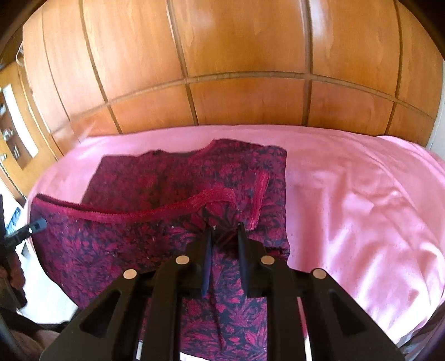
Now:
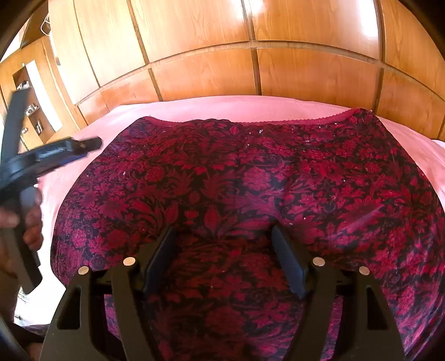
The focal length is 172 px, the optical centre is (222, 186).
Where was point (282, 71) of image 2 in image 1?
[213, 101]
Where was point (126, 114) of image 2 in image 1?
[93, 148]
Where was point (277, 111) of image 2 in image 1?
[196, 145]
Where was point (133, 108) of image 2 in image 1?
[98, 142]
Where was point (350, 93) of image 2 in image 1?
[278, 110]
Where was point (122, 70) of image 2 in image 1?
[86, 106]
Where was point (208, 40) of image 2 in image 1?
[151, 80]
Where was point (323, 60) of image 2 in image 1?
[248, 85]
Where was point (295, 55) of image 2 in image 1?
[223, 85]
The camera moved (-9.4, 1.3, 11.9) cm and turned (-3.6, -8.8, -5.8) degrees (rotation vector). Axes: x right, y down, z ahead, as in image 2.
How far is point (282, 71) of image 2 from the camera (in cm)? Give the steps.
Match in image 1: (213, 101)
Lens distortion: too large to triangulate
Estimated depth ≈ 39.9 cm
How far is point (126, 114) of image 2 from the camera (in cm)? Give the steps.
Match in image 1: (93, 148)
Lens distortion: too large to triangulate
Estimated depth ≈ 48.8 cm
